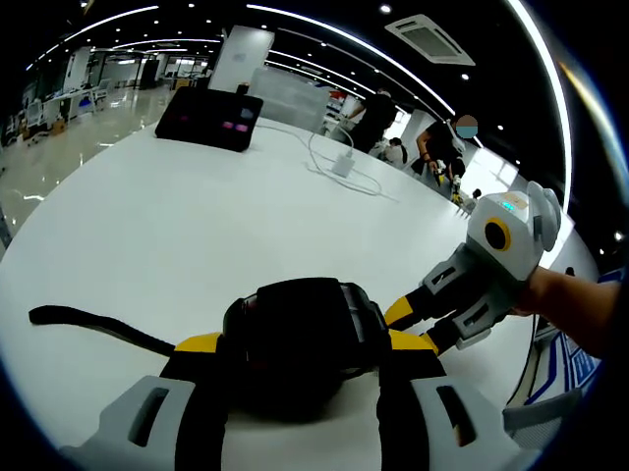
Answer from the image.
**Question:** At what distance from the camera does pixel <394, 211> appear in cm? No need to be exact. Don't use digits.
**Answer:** Fifty centimetres.

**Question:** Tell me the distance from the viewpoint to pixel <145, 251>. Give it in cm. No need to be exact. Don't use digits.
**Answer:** Fifteen centimetres.

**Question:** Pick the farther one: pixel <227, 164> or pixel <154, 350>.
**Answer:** Pixel <227, 164>.

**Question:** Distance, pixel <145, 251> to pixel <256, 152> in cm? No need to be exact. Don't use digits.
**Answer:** Thirty-seven centimetres.

